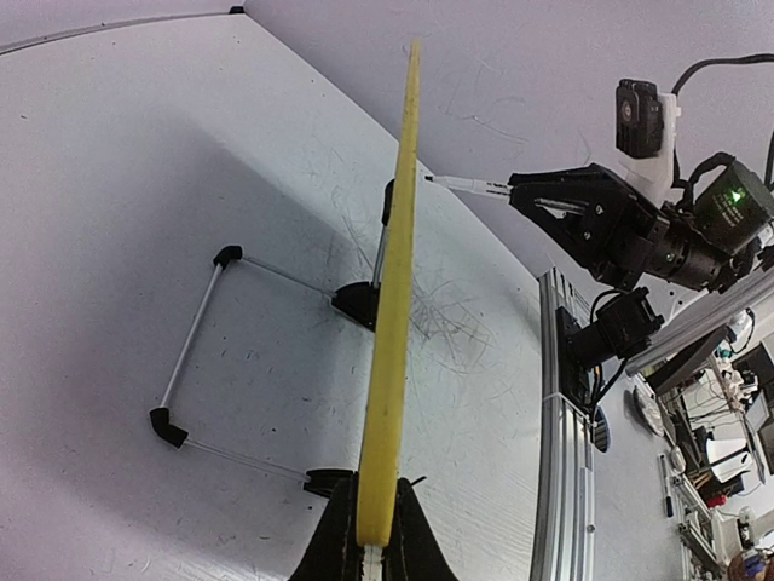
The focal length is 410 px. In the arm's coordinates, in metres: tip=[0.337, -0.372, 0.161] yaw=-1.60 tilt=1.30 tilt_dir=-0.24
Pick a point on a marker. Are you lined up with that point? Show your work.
Marker: pixel (474, 187)
Going straight down, the gripper lands at: (206, 538)
Error right in the image ≈ 0.082 m
Error up in the image ≈ 0.212 m
Image right, in the arm's axes = (cos(yaw), sin(yaw)) = (cos(-1.60), sin(-1.60)) = (-0.029, -1.000)
Image up, in the arm's axes = (-sin(yaw), cos(yaw)) = (1.000, -0.029)
Move = error right × image right + error up × image up = 0.082 × (-0.029, -1.000) + 0.212 × (1.000, -0.029) = (0.210, -0.088) m
New position = tip + move = (0.337, -0.372) + (0.210, -0.088) = (0.547, -0.460) m
Distance to move = √(0.210² + (-0.088)²) = 0.228 m
Lined up (within 0.02 m)? 0.228 ≥ 0.02, so no
